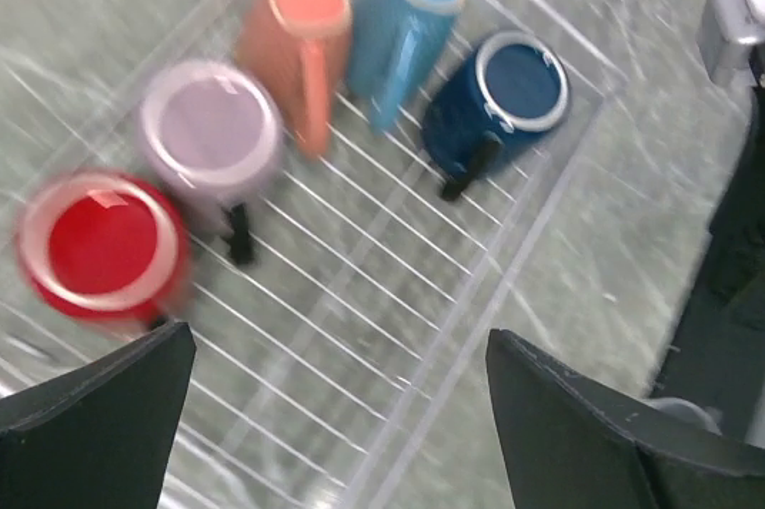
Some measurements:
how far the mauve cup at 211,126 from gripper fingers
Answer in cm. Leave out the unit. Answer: 21.5
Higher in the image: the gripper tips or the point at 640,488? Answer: the gripper tips
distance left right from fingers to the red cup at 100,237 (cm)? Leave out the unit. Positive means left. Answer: 13.3
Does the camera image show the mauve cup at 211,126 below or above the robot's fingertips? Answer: above
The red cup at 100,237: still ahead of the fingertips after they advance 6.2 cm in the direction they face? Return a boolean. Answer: true
